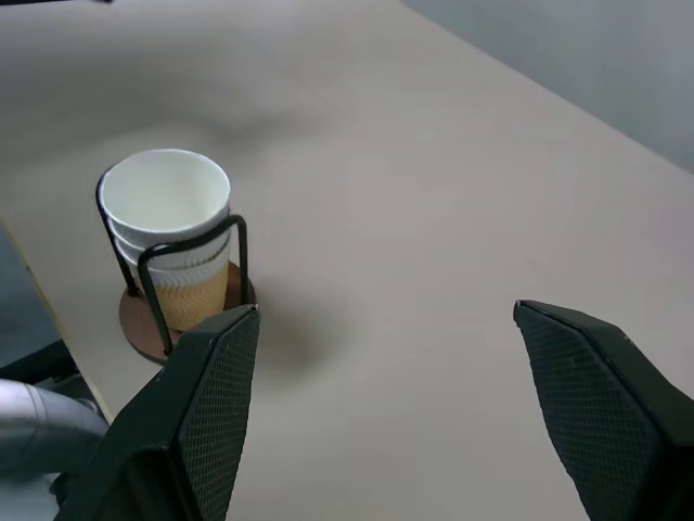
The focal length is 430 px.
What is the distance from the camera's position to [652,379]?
0.067 metres

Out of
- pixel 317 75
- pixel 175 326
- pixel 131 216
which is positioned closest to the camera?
pixel 131 216

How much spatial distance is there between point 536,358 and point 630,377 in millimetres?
28

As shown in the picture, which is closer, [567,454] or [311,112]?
[567,454]

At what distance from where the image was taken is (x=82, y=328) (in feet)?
1.033

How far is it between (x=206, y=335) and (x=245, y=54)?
0.624m

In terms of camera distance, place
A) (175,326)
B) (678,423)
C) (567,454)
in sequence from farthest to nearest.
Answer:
(175,326), (567,454), (678,423)

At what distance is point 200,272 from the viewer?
26.4cm

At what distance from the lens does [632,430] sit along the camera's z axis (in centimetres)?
6.4

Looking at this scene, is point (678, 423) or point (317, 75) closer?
point (678, 423)

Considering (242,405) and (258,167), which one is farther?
(258,167)

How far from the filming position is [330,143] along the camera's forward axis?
50.2cm

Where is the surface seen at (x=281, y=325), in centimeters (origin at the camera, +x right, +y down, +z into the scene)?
(-4.8, 5.1, 34.0)

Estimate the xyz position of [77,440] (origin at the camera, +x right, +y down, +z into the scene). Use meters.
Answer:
(-0.339, 0.230, 0.543)

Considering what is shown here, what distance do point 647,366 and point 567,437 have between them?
0.071 feet

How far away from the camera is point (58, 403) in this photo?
20.02 inches

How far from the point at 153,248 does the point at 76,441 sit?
459 millimetres

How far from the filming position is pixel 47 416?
1.574ft

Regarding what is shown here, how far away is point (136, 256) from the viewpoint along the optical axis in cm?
24.5

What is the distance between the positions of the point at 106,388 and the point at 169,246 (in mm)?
134

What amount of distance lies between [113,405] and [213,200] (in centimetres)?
15.8

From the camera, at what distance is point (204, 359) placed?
7.2 centimetres

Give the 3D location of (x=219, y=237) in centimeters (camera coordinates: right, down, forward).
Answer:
(-7.2, -1.4, 25.3)
